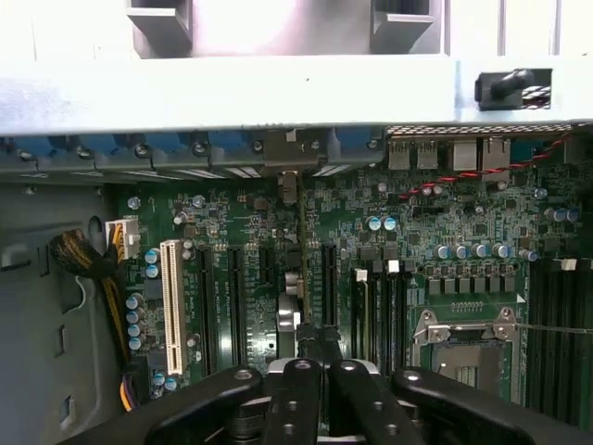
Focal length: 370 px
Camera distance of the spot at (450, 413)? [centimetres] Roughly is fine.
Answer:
9 centimetres
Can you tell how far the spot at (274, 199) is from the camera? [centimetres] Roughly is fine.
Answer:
24 centimetres
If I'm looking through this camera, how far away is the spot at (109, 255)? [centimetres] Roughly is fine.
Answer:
19 centimetres
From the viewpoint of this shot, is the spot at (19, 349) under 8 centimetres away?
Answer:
no
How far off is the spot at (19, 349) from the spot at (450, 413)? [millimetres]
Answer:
171 millimetres
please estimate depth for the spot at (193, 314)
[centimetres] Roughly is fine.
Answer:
24 centimetres
